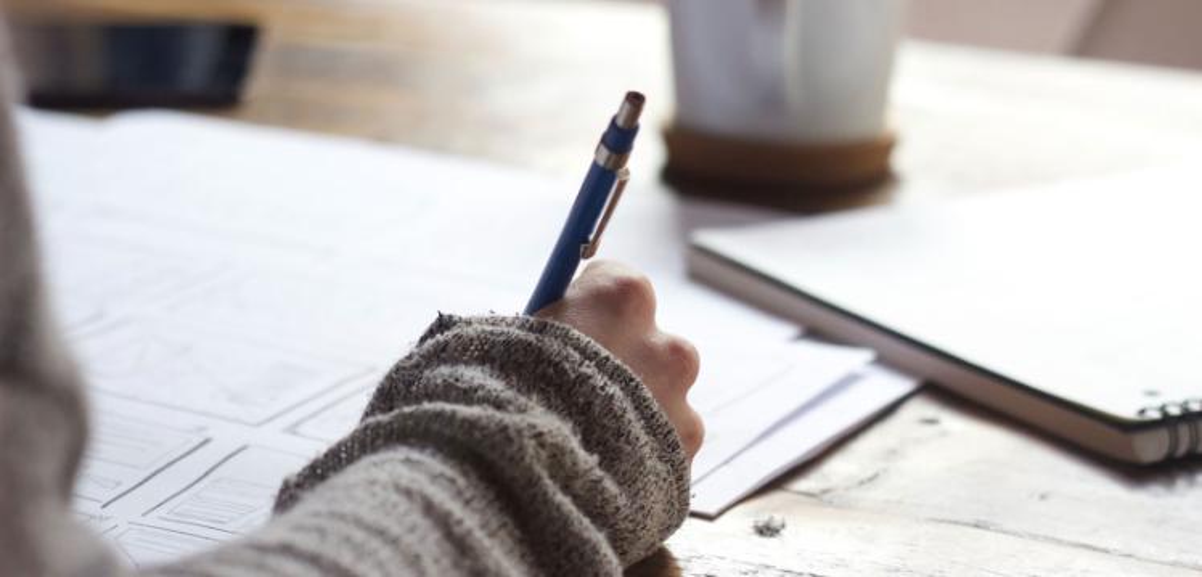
I'm trying to figure out how much farther back the wooden coaster at pixel <775, 161> is than the sweater cuff at pixel <531, 428>. Any idea (inches)?
=> About 16.4 in
How far does the pen barrel lie from the point of view of this shot (inches)?
=> About 27.8 in
What's farther from the viewpoint: point <873, 97> or point <190, 335>?
=> Point <873, 97>
What's the distance from my viewpoint to point <731, 306> (inches)?
=> About 34.5 in
Camera-to-point <455, 399> range (inches)?
=> About 24.9 in
